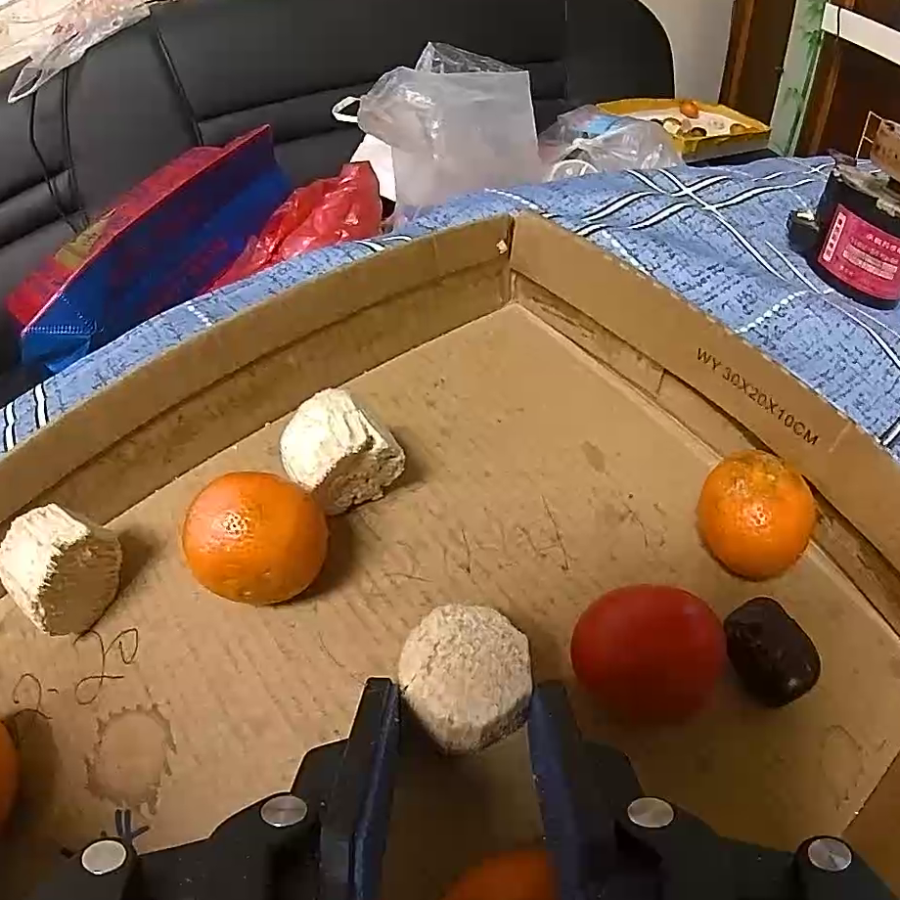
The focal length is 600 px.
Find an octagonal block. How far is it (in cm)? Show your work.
Location: (466, 690)
Edges: (424, 616), (511, 733)
Apparent size = √((511 − 424)² + (733 − 616)²) = 146 px
Real size ≈ 3.0 cm
Depth = focal length × real size / apparent size = 600 × 3.0 / 146 = 12.3 cm
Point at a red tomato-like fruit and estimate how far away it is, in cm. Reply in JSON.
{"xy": [649, 653], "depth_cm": 11.1}
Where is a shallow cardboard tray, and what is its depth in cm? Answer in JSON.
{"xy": [898, 492], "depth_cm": 11.9}
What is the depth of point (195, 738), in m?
0.124
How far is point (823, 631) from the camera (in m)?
0.137
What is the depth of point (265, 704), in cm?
12.9
